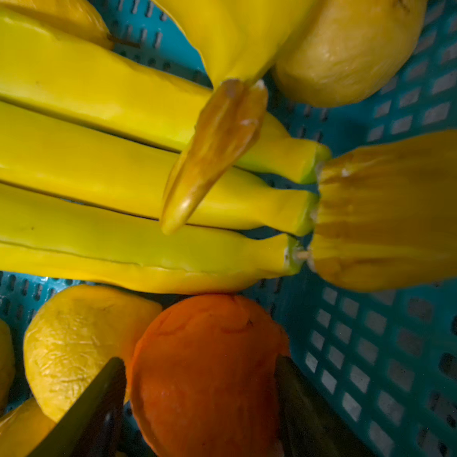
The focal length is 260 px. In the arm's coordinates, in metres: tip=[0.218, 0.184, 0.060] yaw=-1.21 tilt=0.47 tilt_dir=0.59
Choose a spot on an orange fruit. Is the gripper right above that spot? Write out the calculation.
Orange fruit: pixel (210, 395)
Going straight down, the gripper lands at: (194, 371)
Offset right in the picture ≈ 0.007 m
Offset up in the picture ≈ 0.001 m
Picture right, in the arm's axes = (cos(yaw), sin(yaw)) = (cos(-1.21), sin(-1.21)) = (0.353, -0.936)
Picture up, in the arm's axes = (-sin(yaw), cos(yaw)) = (0.936, 0.353)
Move = offset right × picture right + offset up × picture up = 0.007 × (0.353, -0.936) + 0.001 × (0.936, 0.353) = (0.003, -0.006) m
New position = tip + move = (0.218, 0.184) + (0.003, -0.006) = (0.221, 0.178) m
Distance to move = √(0.003² + (-0.006)²) = 0.007 m
Lined up (within 0.02 m)? 0.007 < 0.02, so yes
